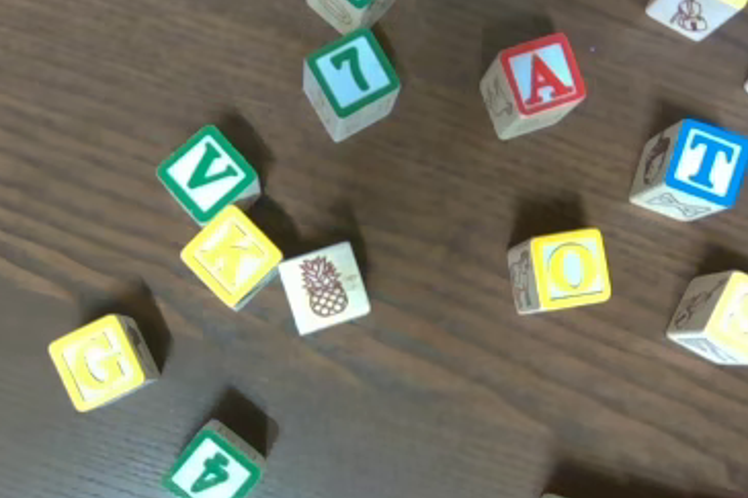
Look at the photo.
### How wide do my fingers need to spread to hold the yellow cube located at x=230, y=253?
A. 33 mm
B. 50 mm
A. 33 mm

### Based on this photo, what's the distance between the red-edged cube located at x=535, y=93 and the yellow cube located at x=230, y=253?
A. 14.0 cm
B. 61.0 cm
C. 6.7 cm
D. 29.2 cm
A. 14.0 cm

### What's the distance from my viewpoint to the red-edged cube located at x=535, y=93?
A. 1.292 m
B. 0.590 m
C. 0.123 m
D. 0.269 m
D. 0.269 m

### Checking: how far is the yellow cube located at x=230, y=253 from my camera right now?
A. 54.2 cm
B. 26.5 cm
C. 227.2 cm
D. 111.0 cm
B. 26.5 cm

